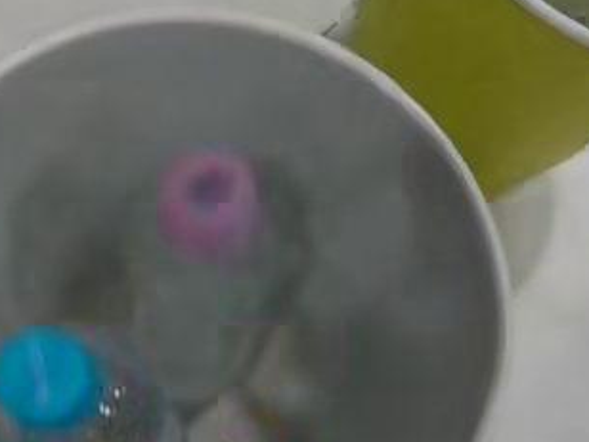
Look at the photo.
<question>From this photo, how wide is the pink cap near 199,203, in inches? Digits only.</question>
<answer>1.4</answer>
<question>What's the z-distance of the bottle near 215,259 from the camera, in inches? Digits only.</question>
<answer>11.1</answer>
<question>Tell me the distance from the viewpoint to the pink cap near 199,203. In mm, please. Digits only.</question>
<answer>262</answer>
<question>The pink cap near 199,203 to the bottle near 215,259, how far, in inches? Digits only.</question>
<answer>1.0</answer>
